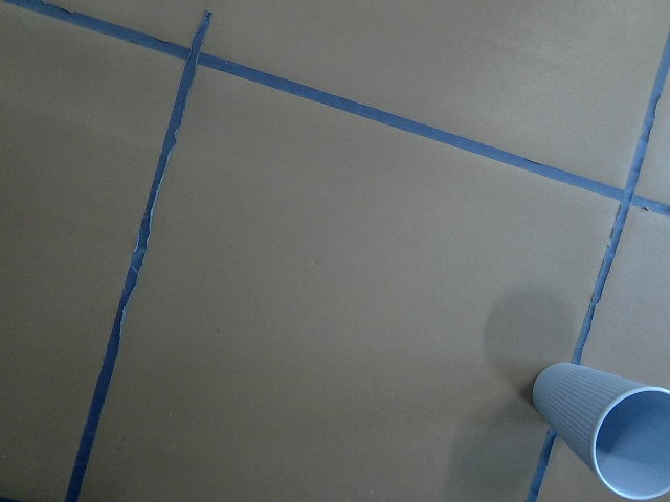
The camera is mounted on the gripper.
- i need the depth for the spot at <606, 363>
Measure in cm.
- 45.5 cm
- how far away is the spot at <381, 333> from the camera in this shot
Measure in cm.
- 42.8 cm
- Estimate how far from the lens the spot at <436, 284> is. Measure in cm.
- 43.1 cm
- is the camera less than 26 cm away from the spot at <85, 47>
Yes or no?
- no
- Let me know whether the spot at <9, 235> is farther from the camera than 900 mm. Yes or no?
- no
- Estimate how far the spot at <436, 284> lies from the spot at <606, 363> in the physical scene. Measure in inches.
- 7.2 in
